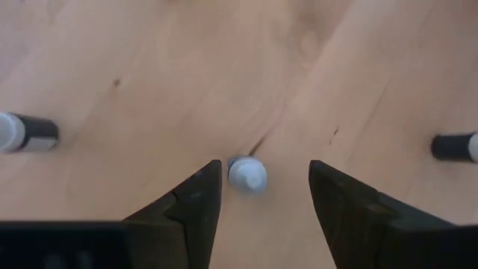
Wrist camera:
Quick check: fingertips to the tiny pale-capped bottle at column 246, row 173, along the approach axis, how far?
I'd say 8 mm.
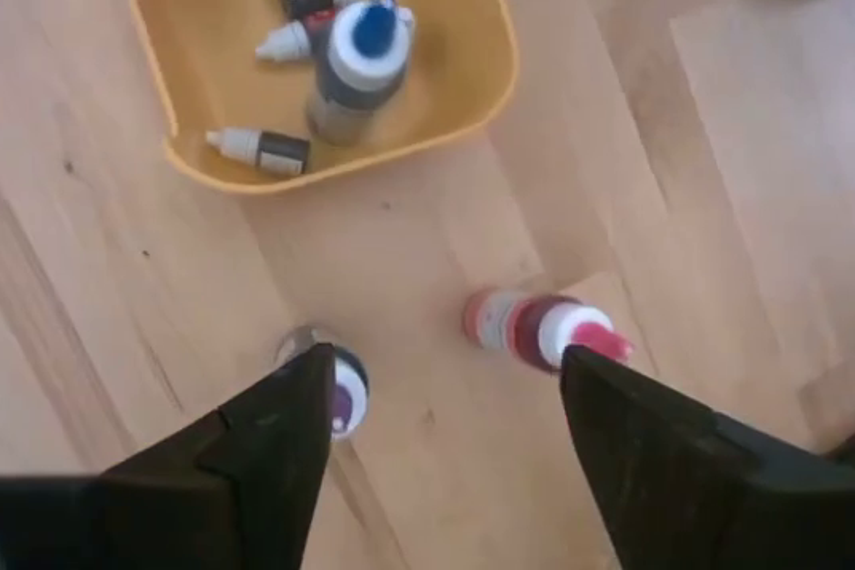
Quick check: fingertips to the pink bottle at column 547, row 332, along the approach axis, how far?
I'd say 89 mm.
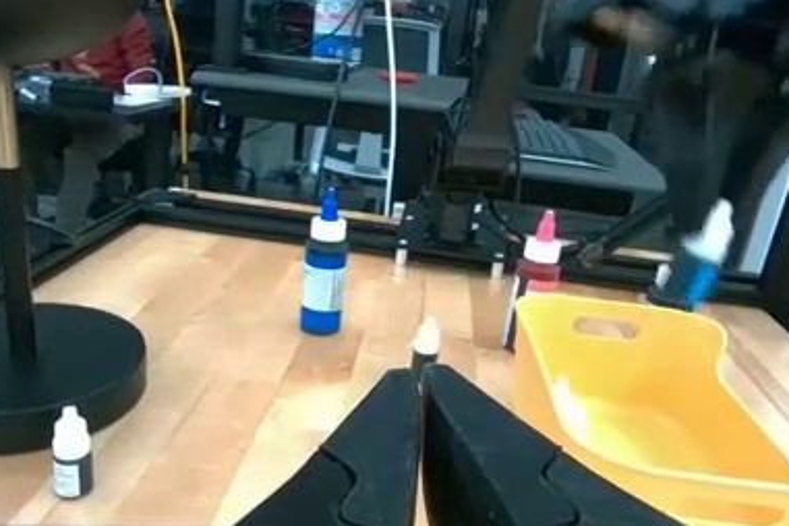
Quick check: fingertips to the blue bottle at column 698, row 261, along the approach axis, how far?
I'd say 200 mm.
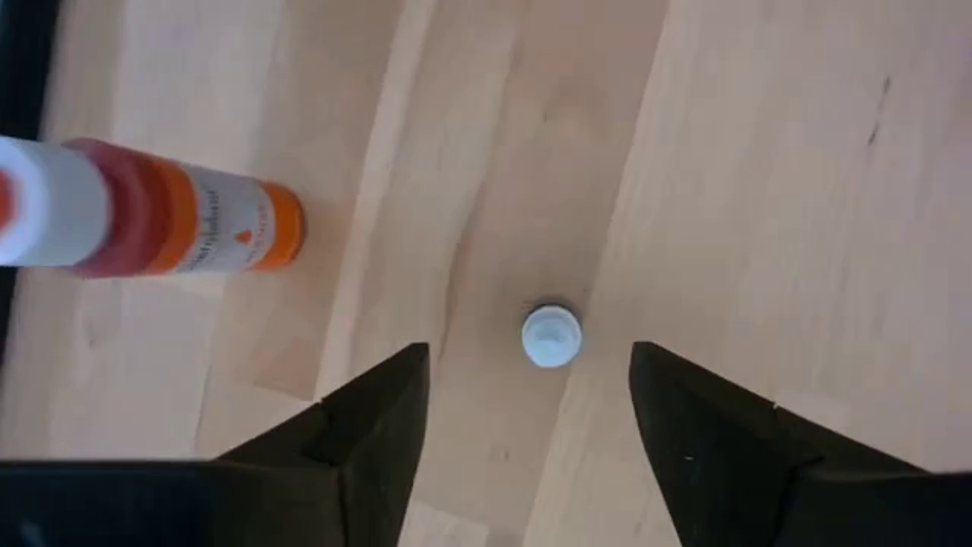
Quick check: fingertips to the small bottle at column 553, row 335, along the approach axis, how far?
I'd say 44 mm.
